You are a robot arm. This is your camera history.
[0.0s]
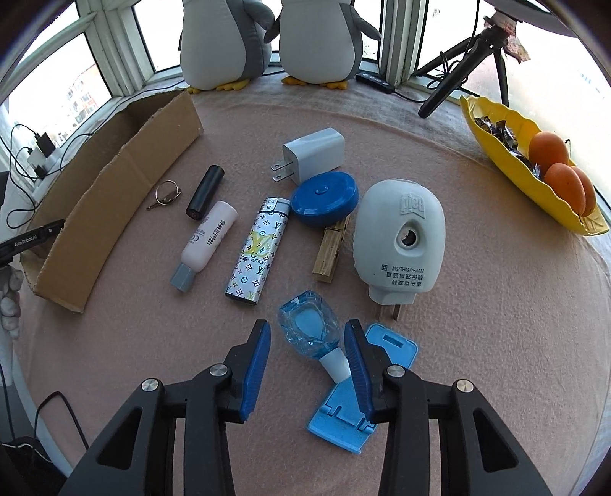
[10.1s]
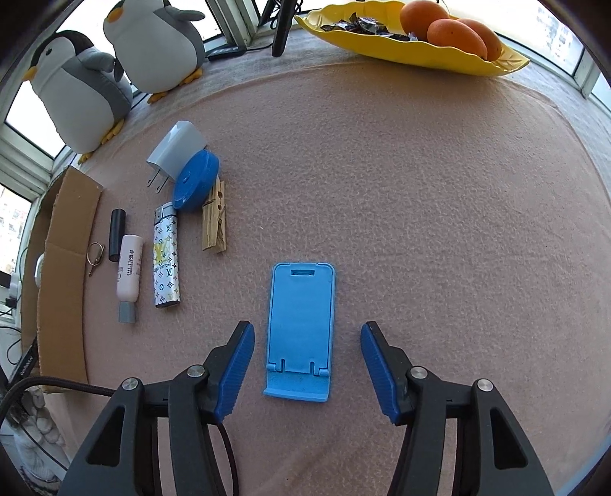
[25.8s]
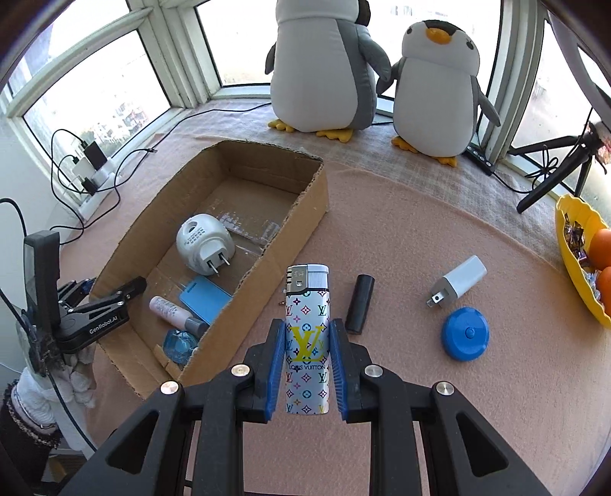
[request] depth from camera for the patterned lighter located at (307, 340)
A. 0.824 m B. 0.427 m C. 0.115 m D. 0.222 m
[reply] C
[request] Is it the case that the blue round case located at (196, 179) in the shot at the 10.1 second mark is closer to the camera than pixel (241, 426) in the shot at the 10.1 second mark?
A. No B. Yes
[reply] A
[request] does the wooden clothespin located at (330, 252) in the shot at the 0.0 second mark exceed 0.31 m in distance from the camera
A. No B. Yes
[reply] A
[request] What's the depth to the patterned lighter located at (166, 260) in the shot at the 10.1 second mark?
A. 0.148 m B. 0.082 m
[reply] A
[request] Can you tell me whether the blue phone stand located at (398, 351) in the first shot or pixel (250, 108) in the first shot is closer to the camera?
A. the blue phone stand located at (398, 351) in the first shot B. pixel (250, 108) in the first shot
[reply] A
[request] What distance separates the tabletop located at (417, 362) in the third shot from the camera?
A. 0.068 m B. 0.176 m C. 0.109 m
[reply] B
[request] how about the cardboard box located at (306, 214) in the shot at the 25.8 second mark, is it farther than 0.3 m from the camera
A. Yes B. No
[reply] B
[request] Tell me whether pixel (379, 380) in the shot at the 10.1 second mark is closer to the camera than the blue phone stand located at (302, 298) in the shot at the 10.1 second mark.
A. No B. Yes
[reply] B
